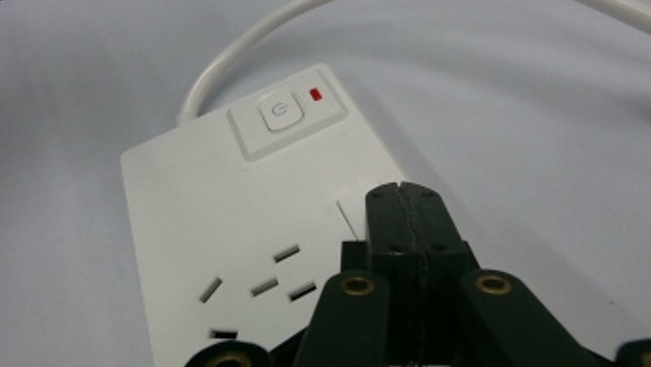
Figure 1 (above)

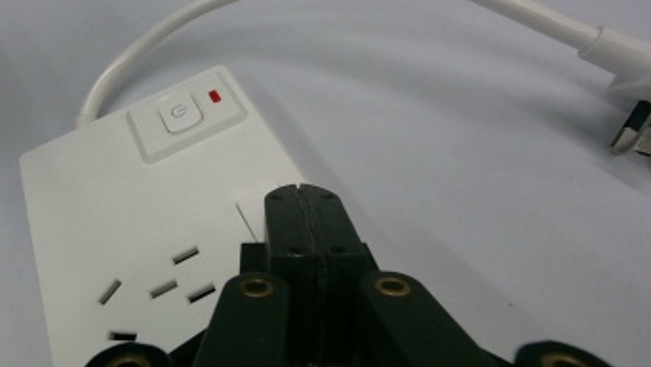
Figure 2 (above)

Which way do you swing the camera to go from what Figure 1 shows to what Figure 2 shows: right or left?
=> right
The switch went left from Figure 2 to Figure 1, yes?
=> no
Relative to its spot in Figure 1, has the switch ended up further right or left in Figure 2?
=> left
